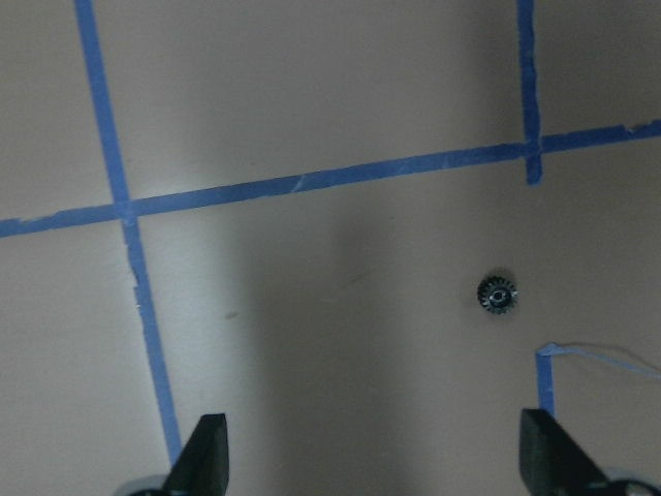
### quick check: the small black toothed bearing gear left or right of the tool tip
right

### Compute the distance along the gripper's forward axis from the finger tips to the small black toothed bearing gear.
about 0.136 m

